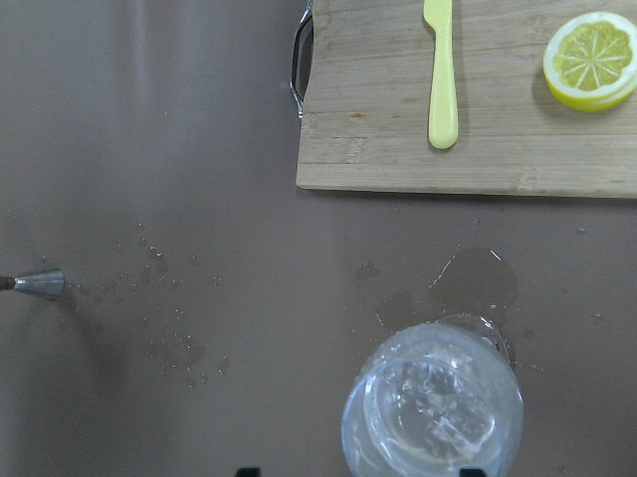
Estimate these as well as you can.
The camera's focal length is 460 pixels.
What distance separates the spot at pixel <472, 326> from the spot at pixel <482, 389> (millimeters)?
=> 181
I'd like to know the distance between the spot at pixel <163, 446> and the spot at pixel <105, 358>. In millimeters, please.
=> 117
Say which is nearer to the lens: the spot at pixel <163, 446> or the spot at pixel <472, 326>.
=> spot at pixel <472, 326>
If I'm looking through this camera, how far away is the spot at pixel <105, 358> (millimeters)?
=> 499
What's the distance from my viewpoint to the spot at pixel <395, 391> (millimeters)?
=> 184
